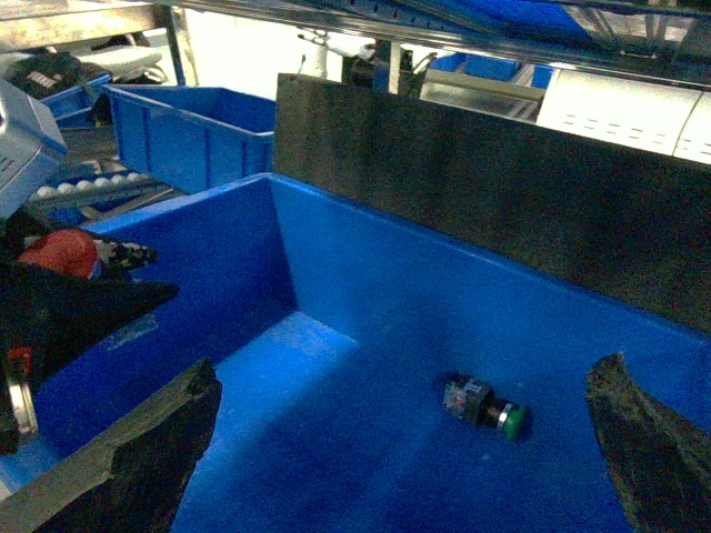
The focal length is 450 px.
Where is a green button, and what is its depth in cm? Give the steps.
Location: (483, 406)
Opposite edges: (444, 386), (521, 425)
Span in pixels = sqrt((521 - 444)^2 + (425 - 386)^2) = 86 px
Real span ≈ 7.9 cm
Distance = focal length * real span / span in pixels = 450 * 7.9 / 86 = 41.3 cm
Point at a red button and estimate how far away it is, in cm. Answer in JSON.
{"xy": [67, 253], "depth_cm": 23.3}
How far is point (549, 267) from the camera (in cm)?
39.0
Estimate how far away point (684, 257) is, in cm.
33.3
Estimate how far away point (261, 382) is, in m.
0.469
